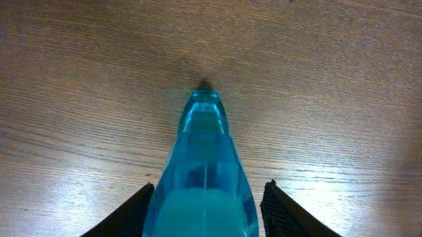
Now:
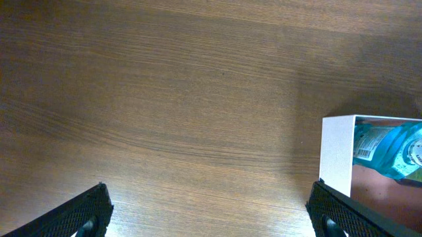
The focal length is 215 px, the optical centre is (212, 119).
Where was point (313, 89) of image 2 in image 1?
out of view
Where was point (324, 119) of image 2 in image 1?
out of view
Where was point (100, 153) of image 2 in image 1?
[26, 173]
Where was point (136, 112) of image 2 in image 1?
[84, 90]
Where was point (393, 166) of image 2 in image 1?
out of view
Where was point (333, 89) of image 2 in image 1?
out of view
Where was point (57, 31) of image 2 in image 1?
out of view
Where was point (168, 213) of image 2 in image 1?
out of view
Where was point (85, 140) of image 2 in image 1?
out of view
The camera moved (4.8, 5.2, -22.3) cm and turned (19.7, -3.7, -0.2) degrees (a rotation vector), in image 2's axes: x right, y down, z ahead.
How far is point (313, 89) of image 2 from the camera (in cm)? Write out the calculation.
Match in image 1: out of view, so can't triangulate
Estimated depth ≈ 39.2 cm
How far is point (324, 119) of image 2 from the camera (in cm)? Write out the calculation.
Match in image 1: out of view, so can't triangulate
Estimated depth ≈ 38.3 cm
